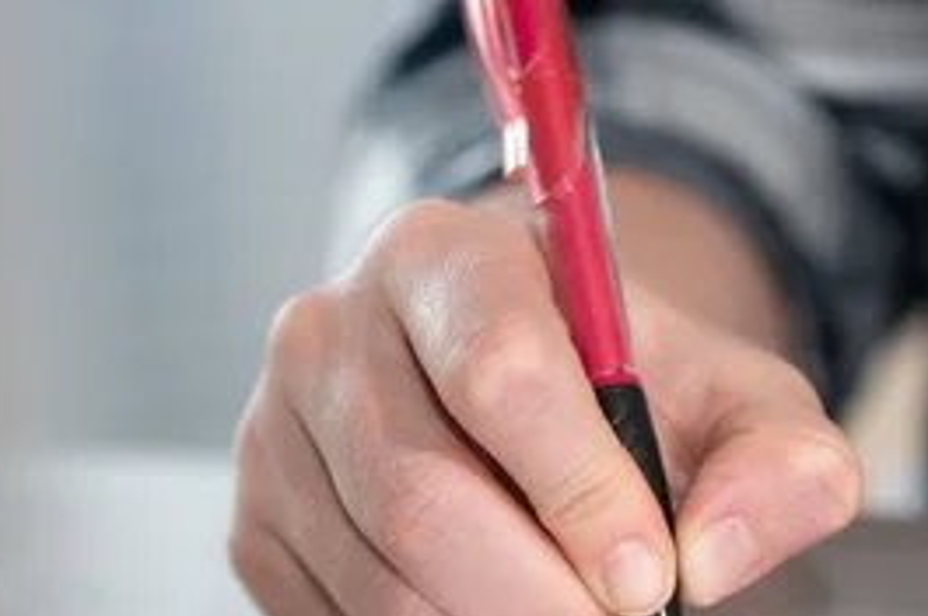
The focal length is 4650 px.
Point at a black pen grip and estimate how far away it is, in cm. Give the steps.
Position in the image: (639, 439)
Endpoints: (614, 386), (674, 533)
Size in the image = sqrt((674 - 614)^2 + (533 - 386)^2) = 159 px
Real size ≈ 2.5 cm
Distance = focal length * real size / size in the image = 4650 * 2.5 / 159 = 73.1 cm
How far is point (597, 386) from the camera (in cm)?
74.1
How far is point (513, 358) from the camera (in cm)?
73.1
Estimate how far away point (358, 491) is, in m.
0.765
